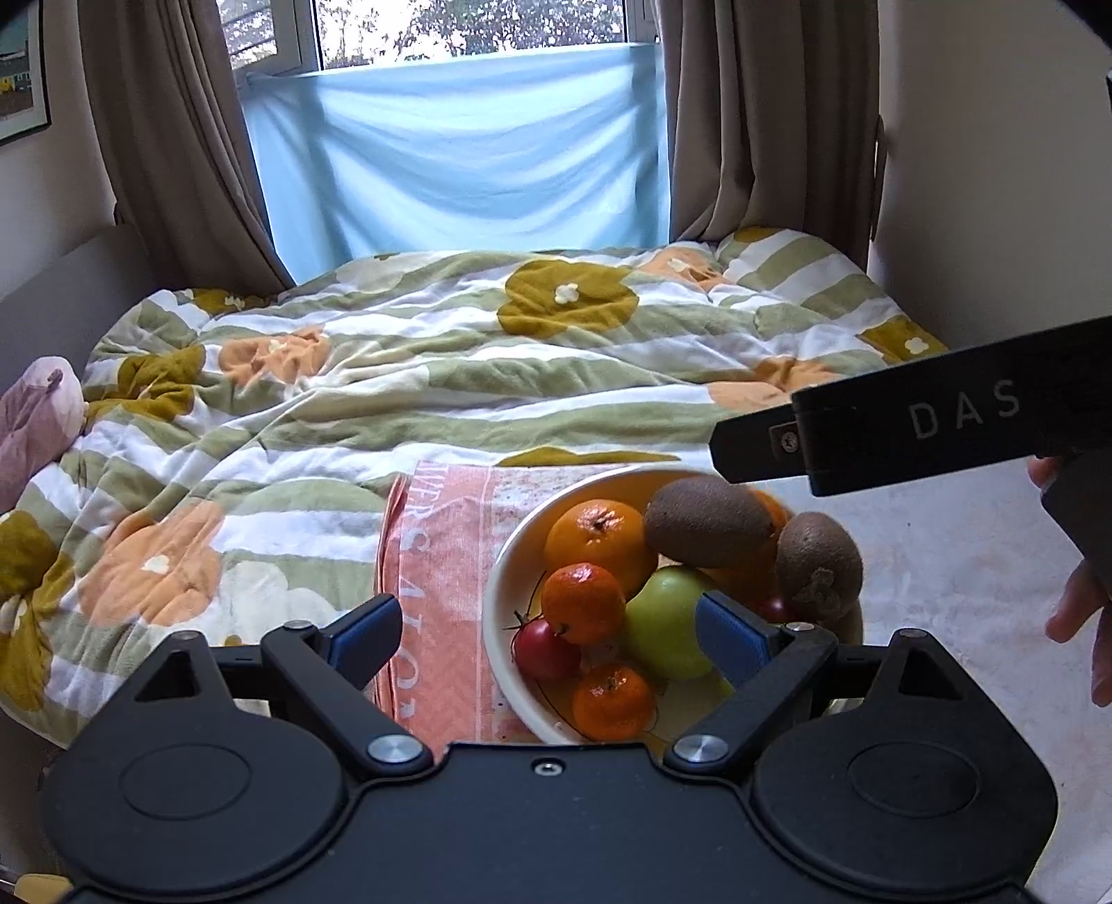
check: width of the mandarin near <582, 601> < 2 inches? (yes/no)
Yes

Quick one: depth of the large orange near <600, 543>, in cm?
About 25.5 centimeters

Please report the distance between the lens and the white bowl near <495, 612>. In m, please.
About 0.253 meters

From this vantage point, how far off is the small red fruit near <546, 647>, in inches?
About 9.3 inches

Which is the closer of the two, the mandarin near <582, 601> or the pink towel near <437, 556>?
The mandarin

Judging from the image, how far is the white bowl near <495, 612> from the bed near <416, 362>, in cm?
About 65.0 centimeters

